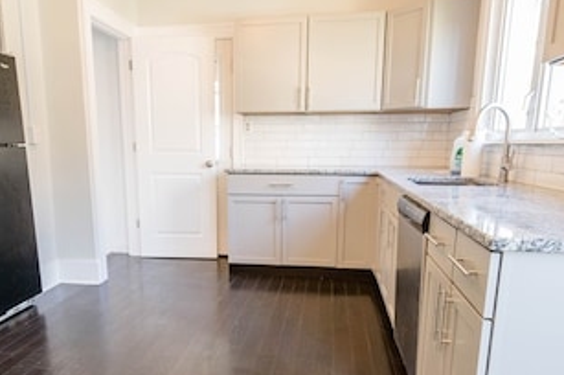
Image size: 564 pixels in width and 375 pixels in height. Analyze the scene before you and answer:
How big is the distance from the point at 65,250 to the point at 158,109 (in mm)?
1588

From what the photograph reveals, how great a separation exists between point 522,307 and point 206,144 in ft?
11.6

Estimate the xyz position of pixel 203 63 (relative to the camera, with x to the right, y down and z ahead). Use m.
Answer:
(-0.76, -1.11, 4.25)

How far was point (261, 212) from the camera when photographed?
3.79 meters

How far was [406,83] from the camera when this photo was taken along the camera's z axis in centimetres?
376

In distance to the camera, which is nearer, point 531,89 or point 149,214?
point 531,89

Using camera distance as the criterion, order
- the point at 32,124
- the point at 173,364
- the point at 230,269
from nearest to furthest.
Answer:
the point at 173,364 → the point at 32,124 → the point at 230,269

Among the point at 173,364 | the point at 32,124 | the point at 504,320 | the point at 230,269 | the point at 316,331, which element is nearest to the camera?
the point at 504,320

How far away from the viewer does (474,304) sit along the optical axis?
116 cm

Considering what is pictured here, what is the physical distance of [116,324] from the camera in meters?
2.67

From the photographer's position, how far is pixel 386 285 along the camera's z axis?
9.42ft

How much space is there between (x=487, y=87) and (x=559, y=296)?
8.49ft

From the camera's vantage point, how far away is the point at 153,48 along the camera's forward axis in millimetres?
4251

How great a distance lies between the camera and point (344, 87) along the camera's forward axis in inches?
154

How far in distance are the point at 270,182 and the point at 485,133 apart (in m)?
1.59

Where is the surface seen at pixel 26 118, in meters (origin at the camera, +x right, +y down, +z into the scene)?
(-1.85, -0.48, 3.15)

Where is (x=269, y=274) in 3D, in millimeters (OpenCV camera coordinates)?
(-130, 777, 3825)

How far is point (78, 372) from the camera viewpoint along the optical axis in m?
2.07

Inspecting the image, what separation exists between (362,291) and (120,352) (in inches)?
74.4

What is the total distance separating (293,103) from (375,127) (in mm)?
798

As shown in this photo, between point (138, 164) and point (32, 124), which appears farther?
point (138, 164)

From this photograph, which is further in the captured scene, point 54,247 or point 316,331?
point 54,247

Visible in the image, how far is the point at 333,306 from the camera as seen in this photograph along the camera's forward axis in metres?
3.09
